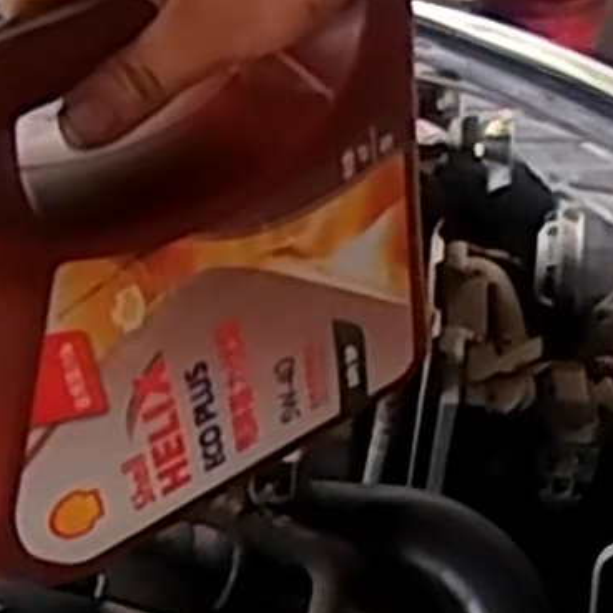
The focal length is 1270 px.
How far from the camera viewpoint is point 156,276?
1.614ft

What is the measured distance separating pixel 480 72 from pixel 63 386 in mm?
608

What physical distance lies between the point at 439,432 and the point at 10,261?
0.385m

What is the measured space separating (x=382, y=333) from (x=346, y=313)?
2.8 centimetres

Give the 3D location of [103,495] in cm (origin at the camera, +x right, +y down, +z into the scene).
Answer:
(-8.5, 8.0, 53.4)

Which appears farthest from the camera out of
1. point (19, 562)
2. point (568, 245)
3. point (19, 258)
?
point (568, 245)

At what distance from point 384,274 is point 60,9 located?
0.592 feet

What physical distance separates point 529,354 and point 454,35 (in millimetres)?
309

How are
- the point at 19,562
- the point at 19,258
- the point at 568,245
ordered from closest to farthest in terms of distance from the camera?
the point at 19,258 < the point at 19,562 < the point at 568,245

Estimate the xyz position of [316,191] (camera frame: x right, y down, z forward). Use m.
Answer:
(0.004, -0.046, 0.523)

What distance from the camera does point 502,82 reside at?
101.0cm

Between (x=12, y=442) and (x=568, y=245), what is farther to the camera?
(x=568, y=245)

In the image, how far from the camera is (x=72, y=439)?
508mm

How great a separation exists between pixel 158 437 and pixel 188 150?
119 mm

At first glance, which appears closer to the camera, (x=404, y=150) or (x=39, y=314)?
(x=39, y=314)

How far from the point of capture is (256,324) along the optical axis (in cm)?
53.8

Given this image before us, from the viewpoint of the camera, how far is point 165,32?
46.7cm

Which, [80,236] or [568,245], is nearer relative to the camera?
[80,236]

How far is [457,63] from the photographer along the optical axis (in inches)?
40.17

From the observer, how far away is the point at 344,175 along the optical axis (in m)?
0.530

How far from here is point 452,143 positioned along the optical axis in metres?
1.022

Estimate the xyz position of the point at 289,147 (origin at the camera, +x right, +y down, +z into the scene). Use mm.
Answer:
(-6, -62, 514)

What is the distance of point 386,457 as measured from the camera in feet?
2.717
